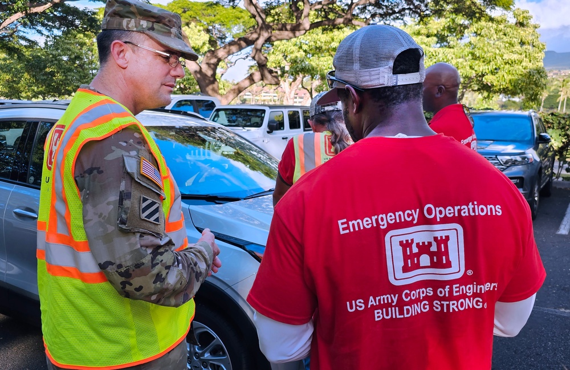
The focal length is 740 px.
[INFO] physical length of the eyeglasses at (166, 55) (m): 0.15
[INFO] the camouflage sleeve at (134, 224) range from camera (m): 1.50
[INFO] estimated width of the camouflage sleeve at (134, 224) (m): 0.20
